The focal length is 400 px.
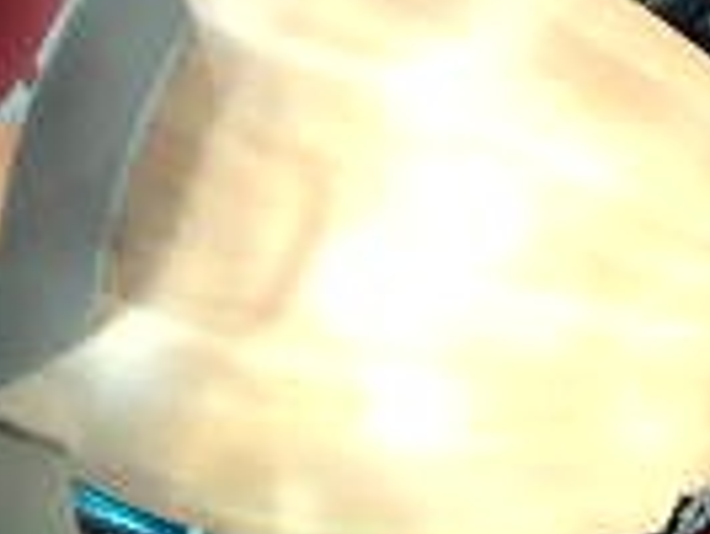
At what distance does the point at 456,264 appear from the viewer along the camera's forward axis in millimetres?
391

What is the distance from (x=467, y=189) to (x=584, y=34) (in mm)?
252

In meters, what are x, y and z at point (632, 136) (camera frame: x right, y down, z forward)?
(0.331, -0.147, 0.387)

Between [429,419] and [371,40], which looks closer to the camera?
[371,40]

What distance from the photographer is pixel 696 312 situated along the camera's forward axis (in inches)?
16.71

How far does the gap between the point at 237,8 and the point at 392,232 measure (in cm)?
26.4

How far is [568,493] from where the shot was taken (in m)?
0.434

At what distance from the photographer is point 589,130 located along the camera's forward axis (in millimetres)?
382

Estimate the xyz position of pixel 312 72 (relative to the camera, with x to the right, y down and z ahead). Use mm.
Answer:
(-49, -177, 359)

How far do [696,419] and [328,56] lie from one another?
682 millimetres

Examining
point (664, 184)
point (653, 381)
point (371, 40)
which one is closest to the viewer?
point (371, 40)

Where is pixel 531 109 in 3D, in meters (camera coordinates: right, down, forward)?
(0.182, -0.164, 0.375)

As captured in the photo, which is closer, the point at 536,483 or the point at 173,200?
the point at 173,200

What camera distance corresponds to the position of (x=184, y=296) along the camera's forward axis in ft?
1.239

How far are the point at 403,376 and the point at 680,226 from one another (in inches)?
15.60

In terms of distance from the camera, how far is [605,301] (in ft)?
1.341

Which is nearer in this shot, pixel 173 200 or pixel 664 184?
pixel 173 200

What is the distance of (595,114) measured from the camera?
1.249 feet

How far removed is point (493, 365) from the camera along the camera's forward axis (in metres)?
0.406

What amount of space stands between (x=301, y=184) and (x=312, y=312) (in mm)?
115

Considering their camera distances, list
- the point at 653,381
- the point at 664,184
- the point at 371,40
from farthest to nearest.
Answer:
the point at 653,381, the point at 664,184, the point at 371,40

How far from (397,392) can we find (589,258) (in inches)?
9.87

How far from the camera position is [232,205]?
371 mm
